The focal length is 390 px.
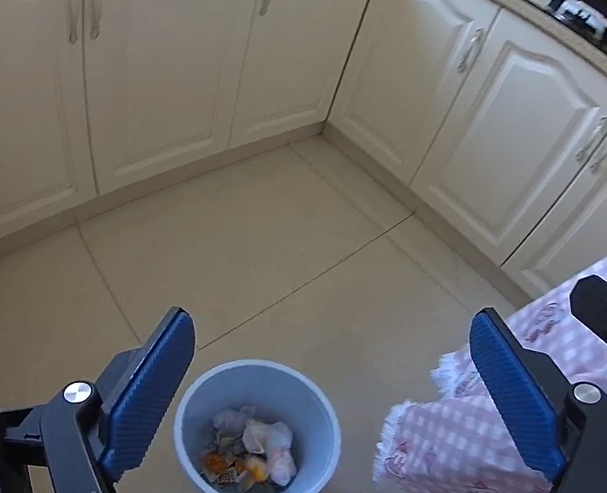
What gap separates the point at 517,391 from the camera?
0.081m

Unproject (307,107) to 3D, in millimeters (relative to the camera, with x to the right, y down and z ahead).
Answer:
(10, -468, 1281)

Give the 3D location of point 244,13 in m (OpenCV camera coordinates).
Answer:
(-0.151, -0.549, 0.819)

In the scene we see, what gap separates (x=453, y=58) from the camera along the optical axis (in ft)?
3.101

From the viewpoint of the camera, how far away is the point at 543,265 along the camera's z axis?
1010 mm

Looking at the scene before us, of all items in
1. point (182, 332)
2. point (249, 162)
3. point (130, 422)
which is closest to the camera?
point (130, 422)

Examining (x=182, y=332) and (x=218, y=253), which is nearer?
(x=182, y=332)

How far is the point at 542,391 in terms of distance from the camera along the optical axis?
0.074m

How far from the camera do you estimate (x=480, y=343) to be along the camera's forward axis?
4.17 inches

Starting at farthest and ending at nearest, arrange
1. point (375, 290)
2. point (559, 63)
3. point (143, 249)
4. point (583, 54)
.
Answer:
point (375, 290), point (143, 249), point (559, 63), point (583, 54)

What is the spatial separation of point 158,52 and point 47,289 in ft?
2.027

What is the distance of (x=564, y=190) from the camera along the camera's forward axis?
0.873m

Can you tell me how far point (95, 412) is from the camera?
7.4 cm

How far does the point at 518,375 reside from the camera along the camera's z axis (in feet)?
0.269

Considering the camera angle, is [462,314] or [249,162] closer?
[462,314]

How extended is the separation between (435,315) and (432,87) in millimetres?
660

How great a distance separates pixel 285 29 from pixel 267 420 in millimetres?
936

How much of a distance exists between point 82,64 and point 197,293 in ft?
1.923

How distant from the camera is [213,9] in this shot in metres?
0.754

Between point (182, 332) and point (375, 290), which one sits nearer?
point (182, 332)

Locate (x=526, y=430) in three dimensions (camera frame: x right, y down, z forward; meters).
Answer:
(0.050, 0.044, 0.074)

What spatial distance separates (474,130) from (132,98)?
2.960 feet

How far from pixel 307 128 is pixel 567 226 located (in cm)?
93.0
